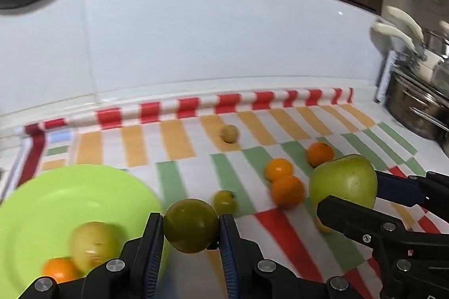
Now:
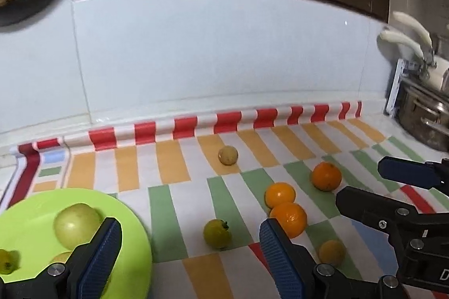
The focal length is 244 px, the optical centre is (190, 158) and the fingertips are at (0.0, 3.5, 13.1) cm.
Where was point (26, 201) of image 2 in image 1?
[37, 179]
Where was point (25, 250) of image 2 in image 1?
[39, 229]
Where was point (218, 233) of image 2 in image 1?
[224, 202]
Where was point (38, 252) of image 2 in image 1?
[52, 229]
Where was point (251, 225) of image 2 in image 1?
[253, 196]
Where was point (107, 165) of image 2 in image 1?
[114, 143]
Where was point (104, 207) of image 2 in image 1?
[116, 181]
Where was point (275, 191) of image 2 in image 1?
[274, 166]
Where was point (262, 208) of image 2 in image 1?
[263, 181]
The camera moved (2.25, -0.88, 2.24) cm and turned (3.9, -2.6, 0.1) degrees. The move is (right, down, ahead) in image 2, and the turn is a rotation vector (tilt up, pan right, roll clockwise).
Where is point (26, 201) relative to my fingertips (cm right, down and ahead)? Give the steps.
Same point in image 1: (37, 179)
Lens distortion: too large to triangulate
Estimated depth ≈ 26.2 cm
Right of the camera ≈ -21.4 cm
Down from the camera ≈ 5.6 cm
From the fingertips = (right, down, depth) − fingertips = (-21.4, 5.6, 26.2) − (0.0, 3.5, 13.1) = (-21.4, 2.1, 13.1) cm
Between the fingers? no
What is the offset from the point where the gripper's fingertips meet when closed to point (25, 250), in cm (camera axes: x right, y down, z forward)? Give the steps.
Same point in image 1: (39, 229)
Lens distortion: too large to triangulate
Estimated depth ≈ 21.5 cm
Right of the camera ≈ -18.7 cm
Down from the camera ≈ 10.4 cm
From the fingertips = (right, down, depth) − fingertips = (-18.7, 10.4, 21.5) − (0.0, 3.5, 13.1) = (-18.7, 6.9, 8.4) cm
Between the fingers? no
